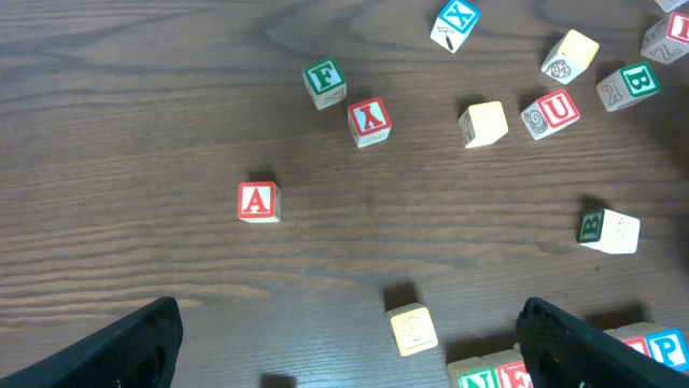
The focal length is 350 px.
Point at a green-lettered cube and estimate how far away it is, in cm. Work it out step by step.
Location: (324, 77)
Edges: (316, 64), (335, 102)
Apparent size = sqrt((335 - 316)^2 + (102 - 64)^2) = 42 px
True size ≈ 3.9 cm
Depth = focal length * true size / apparent size = 350 * 3.9 / 42 = 32.5 cm
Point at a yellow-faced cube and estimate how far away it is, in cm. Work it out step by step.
Location: (410, 317)
Edges: (405, 306), (420, 350)
Apparent size = sqrt((420 - 405)^2 + (350 - 306)^2) = 46 px
True size ≈ 3.4 cm
Depth = focal length * true size / apparent size = 350 * 3.4 / 46 = 25.9 cm
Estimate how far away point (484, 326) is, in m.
0.30
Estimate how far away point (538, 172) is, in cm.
32.8
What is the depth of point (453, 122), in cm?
33.7
